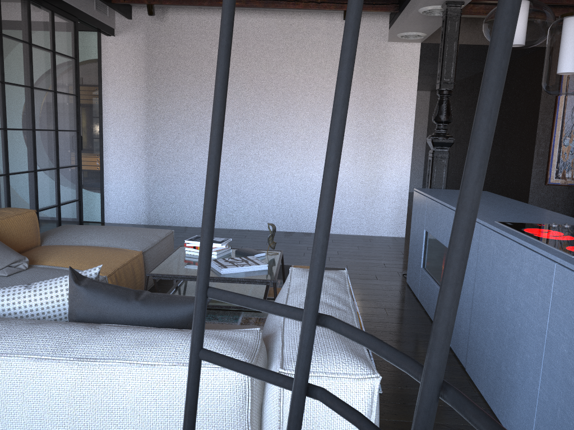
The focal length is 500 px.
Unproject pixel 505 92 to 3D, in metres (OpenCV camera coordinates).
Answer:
(3.17, -1.82, 7.21)

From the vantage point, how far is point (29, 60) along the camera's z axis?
441 centimetres

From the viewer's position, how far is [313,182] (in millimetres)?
6369

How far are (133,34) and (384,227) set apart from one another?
13.1ft

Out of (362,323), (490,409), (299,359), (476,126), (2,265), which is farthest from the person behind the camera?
(362,323)

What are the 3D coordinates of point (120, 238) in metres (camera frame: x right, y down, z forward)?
(-1.30, 0.16, 3.88)

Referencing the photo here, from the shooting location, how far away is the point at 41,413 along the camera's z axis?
128 cm

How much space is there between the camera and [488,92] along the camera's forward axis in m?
0.27

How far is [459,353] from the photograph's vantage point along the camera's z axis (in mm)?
2828

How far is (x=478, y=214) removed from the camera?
109 inches

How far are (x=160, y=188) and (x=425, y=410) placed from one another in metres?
6.44

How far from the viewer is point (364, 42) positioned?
239 inches

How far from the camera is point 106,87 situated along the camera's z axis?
6.30 meters

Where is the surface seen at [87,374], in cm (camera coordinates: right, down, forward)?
(-52, 40, 129)

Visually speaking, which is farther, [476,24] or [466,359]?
[476,24]

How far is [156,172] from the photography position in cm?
644

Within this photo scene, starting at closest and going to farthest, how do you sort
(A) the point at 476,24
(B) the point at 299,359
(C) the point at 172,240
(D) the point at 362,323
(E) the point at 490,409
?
(B) the point at 299,359, (E) the point at 490,409, (D) the point at 362,323, (C) the point at 172,240, (A) the point at 476,24

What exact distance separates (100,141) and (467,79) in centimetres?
641

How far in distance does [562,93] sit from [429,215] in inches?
63.2

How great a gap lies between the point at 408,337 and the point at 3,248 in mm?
2452

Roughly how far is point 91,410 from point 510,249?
1.77m

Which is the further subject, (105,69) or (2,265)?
(105,69)

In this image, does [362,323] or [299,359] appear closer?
[299,359]
